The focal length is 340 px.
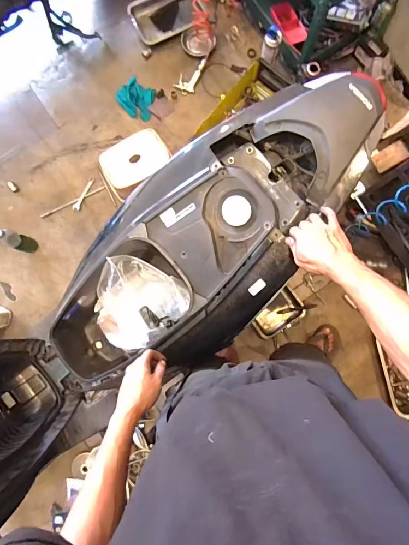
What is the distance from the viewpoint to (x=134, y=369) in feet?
2.017

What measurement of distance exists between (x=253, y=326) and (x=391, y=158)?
2.931 feet

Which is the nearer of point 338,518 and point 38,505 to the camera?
point 338,518

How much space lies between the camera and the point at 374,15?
1441 millimetres

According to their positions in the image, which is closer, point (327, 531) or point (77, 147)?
point (327, 531)

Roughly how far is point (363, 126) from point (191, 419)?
1.901 ft

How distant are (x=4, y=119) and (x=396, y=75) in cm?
181.3

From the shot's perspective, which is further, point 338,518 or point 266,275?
point 266,275

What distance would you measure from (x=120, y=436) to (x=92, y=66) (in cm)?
167.7

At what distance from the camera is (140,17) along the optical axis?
1.569 m

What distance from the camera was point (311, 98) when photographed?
0.611 metres

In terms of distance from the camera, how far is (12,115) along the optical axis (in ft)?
5.097

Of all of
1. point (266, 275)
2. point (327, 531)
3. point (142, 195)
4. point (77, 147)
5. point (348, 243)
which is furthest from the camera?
point (77, 147)

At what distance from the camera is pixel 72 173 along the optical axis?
1524 millimetres

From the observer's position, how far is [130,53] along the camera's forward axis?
1.569 metres

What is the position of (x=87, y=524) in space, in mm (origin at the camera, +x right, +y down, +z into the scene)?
(-140, 301, 404)

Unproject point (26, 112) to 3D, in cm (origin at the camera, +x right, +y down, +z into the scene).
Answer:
(-81.8, -73.6, 156.0)

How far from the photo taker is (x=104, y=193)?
4.899ft

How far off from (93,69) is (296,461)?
1820mm

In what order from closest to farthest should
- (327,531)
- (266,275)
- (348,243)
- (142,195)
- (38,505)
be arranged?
1. (327,531)
2. (348,243)
3. (266,275)
4. (142,195)
5. (38,505)

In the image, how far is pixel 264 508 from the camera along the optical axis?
240 mm

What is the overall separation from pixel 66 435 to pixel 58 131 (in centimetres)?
128.3

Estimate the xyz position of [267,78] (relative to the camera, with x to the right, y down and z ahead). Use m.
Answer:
(0.281, -0.868, 1.489)
